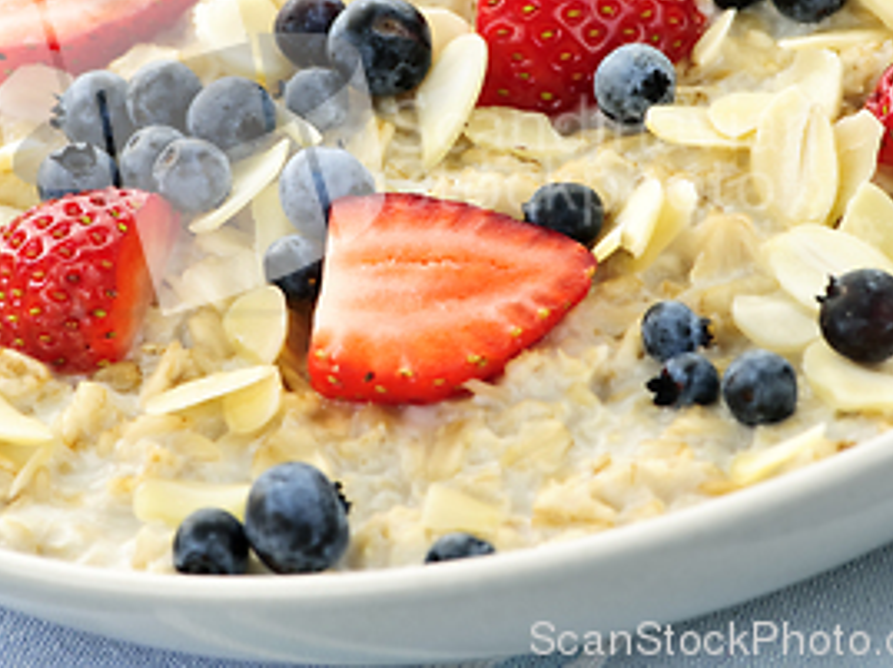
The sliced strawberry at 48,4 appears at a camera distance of 362 mm.
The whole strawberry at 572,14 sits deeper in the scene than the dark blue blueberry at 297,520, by 45 mm.
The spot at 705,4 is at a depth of 351 mm.
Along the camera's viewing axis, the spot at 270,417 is 313 mm out.
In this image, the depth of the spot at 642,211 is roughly 323 mm.
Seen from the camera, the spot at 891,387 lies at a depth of 302 mm.
